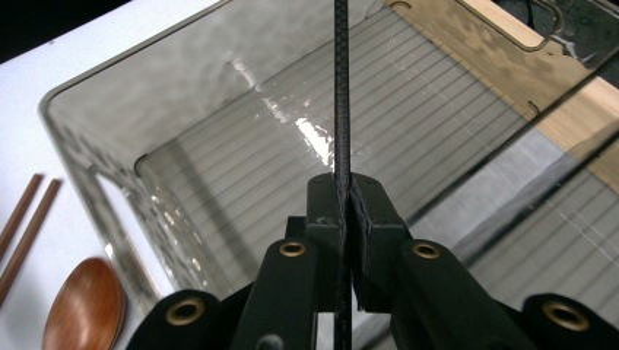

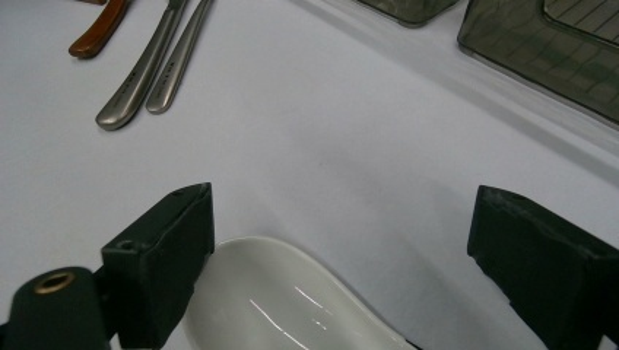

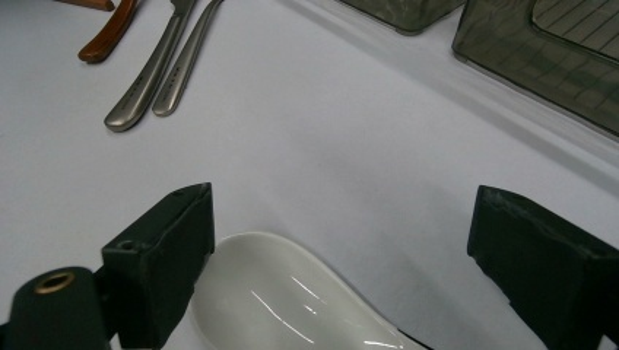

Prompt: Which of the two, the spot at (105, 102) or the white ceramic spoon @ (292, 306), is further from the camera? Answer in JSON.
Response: {"value": "spot at (105, 102)"}

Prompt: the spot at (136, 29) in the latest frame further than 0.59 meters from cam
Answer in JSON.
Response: {"value": false}

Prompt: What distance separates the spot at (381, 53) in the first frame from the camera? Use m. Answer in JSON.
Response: {"value_m": 0.246}

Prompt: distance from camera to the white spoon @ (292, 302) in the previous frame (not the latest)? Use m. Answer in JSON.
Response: {"value_m": 0.105}

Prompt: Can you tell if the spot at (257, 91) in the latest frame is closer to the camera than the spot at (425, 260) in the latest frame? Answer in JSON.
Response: {"value": false}

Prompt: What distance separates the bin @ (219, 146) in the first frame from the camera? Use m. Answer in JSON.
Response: {"value_m": 0.223}

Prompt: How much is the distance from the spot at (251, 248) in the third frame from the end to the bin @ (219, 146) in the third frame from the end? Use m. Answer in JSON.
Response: {"value_m": 0.077}

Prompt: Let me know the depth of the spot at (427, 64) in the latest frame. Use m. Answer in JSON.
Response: {"value_m": 0.186}

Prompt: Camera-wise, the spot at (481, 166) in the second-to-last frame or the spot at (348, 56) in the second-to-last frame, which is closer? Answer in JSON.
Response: {"value": "spot at (481, 166) in the second-to-last frame"}

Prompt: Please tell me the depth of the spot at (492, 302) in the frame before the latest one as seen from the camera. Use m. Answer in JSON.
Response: {"value_m": 0.107}

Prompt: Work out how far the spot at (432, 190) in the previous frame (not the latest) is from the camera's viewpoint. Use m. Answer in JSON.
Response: {"value_m": 0.132}

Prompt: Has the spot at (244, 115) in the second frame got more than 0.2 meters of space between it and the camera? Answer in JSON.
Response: {"value": false}

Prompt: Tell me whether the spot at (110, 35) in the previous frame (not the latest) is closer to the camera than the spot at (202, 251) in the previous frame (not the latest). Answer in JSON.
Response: {"value": false}

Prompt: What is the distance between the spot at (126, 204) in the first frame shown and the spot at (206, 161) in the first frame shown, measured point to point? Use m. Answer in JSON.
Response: {"value_m": 0.060}

